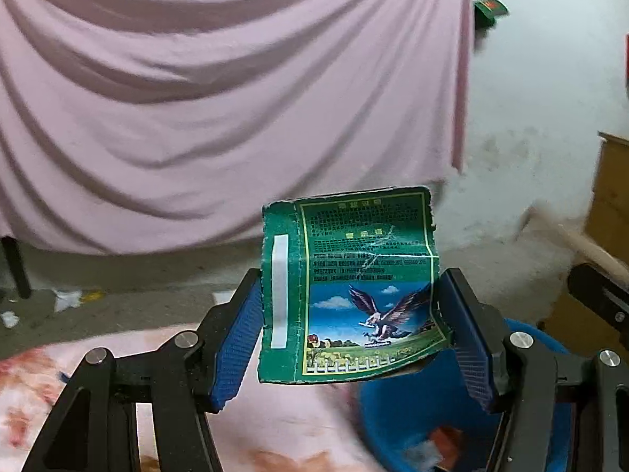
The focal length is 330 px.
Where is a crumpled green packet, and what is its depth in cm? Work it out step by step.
Position in the image: (352, 285)
Edges: (262, 296), (438, 277)
Size in pixels = sqrt((438 - 262)^2 + (296 - 277)^2) = 177 px
Actual size: about 5.6 cm
Distance = focal length * actual size / size in pixels = 330 * 5.6 / 177 = 10.4 cm
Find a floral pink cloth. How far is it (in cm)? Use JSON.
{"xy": [264, 434], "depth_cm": 18.7}
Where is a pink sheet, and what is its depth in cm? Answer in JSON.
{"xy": [221, 87], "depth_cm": 85.1}
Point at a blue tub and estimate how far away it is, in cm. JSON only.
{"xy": [448, 434], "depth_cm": 39.9}
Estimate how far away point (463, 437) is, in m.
0.394
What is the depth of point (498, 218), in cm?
152.1
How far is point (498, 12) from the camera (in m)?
1.018
